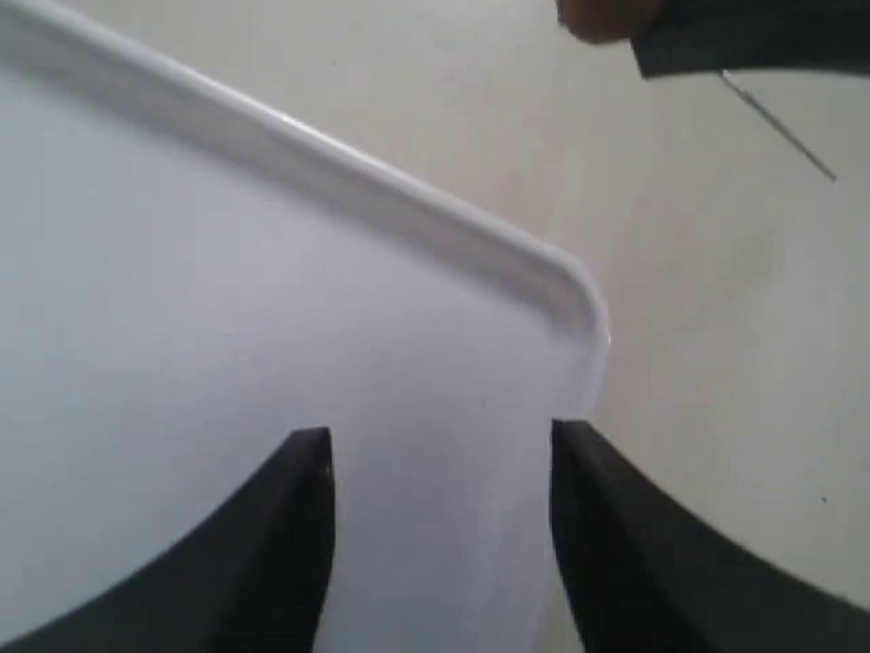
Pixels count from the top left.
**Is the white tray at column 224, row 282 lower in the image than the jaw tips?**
No.

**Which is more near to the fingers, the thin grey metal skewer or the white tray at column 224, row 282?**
Pretty sure it's the white tray.

